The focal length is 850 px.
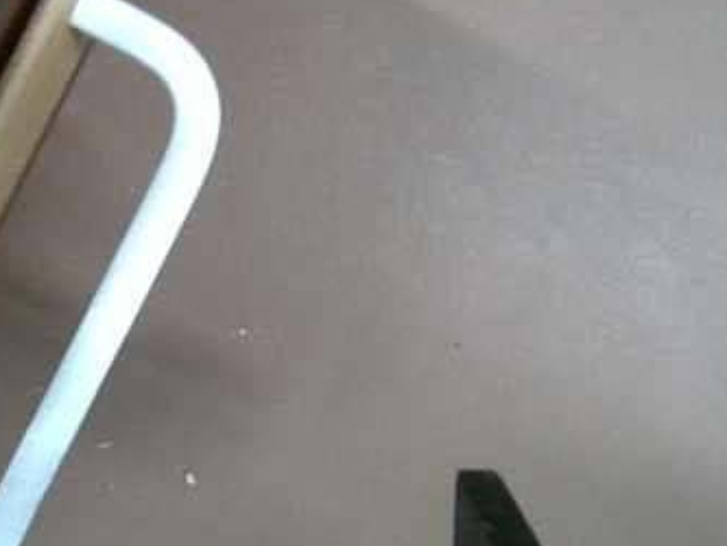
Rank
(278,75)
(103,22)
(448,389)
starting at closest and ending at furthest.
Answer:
(103,22) < (278,75) < (448,389)

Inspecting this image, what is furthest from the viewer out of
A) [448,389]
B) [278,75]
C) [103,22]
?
[448,389]

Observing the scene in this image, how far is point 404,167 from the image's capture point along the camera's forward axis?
0.299 metres

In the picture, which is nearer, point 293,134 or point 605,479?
point 293,134

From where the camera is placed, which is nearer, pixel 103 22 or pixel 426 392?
pixel 103 22

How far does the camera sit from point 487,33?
0.982ft

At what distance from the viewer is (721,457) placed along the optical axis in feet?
1.074

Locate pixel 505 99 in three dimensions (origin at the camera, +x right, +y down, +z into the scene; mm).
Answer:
(49, -62, 302)

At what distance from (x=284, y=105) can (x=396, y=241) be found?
0.061 metres

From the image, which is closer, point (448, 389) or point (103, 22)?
point (103, 22)

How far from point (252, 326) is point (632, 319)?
0.444ft

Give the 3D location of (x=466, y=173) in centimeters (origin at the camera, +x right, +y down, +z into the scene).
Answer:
(3.5, -3.6, 30.3)

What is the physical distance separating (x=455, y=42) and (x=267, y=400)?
0.466ft

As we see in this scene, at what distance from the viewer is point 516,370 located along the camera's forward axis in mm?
312

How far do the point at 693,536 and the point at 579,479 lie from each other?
4.7 centimetres

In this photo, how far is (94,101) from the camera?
0.280 metres

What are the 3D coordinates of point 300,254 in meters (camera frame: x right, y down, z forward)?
(-0.023, -0.007, 0.296)

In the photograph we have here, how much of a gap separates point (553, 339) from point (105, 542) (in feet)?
0.567

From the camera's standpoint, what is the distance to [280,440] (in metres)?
0.302

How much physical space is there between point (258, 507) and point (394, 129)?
14.1 centimetres

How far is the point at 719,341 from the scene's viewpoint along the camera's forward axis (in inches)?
12.72

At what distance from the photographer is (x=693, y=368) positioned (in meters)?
0.322

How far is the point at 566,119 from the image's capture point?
0.307 metres
